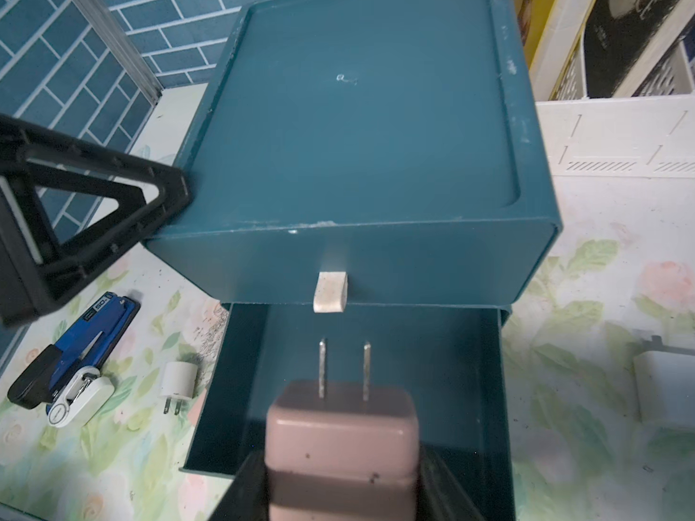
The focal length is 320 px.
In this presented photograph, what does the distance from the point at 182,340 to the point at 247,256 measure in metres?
0.292

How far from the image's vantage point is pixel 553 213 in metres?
0.121

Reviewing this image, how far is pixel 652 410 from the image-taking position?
0.256 meters

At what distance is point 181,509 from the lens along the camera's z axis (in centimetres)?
29.6

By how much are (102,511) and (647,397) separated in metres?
0.521

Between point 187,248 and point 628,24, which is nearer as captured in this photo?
point 187,248

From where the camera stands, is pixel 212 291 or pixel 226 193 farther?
pixel 212 291

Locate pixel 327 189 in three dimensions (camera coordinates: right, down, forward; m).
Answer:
(-0.009, -0.030, 0.149)

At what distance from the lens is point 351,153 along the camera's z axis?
0.517 feet

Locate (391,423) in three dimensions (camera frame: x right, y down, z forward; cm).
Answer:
(1.0, 3.6, 7.3)

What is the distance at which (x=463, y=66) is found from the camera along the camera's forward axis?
171mm

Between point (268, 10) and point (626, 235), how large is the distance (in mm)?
392

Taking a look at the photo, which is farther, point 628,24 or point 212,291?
point 628,24

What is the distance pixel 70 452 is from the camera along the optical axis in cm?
34.6

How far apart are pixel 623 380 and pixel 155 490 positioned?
0.457 meters

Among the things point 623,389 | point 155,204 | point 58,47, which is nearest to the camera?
point 155,204

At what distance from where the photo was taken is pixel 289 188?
15.4cm

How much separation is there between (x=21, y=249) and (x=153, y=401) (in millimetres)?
318

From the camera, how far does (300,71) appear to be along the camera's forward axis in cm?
20.1

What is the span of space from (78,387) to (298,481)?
0.437m

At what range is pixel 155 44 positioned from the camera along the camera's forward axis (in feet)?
2.212

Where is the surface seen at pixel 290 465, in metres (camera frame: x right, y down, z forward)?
(-0.014, 0.046, 0.074)

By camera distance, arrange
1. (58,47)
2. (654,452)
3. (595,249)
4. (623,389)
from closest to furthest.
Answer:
(654,452), (623,389), (595,249), (58,47)
